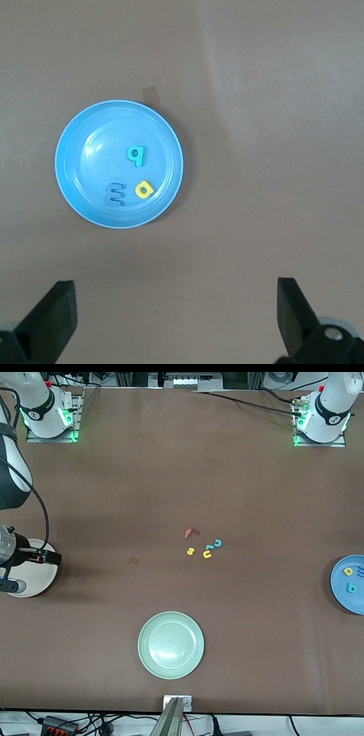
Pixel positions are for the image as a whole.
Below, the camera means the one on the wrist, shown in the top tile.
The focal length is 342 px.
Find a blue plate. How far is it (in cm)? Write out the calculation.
Position in the image: (88, 162)
Endpoints: (90, 107), (148, 222)
Apparent size = √((148 - 90)² + (222 - 107)²) = 129 px
True size ≈ 19.9 cm
Distance = focal length × true size / apparent size = 342 × 19.9 / 129 = 52.8 cm
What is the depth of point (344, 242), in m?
0.54
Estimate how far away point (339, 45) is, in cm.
53.0
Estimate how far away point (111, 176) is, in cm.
54.2
